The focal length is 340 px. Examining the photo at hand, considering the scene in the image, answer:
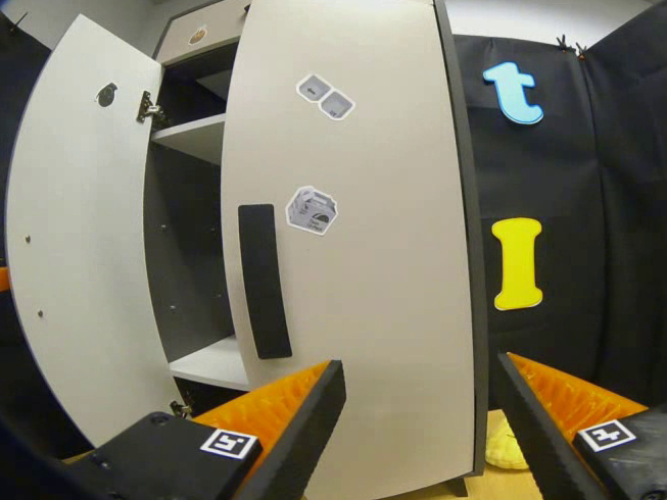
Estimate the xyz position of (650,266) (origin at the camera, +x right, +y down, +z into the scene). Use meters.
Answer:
(0.942, 0.096, 0.651)

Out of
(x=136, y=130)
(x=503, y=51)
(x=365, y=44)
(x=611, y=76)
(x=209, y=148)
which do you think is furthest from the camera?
(x=503, y=51)

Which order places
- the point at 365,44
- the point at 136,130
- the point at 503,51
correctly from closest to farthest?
the point at 365,44, the point at 136,130, the point at 503,51

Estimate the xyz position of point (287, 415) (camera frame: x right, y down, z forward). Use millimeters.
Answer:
(-20, 69, 106)

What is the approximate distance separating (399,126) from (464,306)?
25.4 centimetres

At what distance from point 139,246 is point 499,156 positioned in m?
1.09

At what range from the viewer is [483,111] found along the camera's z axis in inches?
38.49

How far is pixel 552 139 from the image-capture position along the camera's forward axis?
0.93 m

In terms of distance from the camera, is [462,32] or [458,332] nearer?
[458,332]

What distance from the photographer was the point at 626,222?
2.503 ft

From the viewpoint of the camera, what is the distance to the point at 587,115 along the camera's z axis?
0.88 metres

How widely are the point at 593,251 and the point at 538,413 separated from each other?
1221 millimetres

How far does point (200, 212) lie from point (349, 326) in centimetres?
43.2

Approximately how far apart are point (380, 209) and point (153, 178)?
401mm

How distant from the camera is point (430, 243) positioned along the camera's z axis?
35.7cm

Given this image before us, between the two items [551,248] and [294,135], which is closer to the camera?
[294,135]

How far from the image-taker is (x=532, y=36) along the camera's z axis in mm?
944

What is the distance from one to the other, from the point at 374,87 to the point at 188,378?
55.4 cm

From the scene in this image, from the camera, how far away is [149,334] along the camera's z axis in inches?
18.00

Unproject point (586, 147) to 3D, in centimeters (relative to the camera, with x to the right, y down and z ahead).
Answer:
(92.7, -42.4, 89.3)

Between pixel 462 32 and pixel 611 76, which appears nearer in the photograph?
pixel 611 76

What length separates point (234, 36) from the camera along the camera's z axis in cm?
41.7

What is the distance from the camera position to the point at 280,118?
1.117 feet
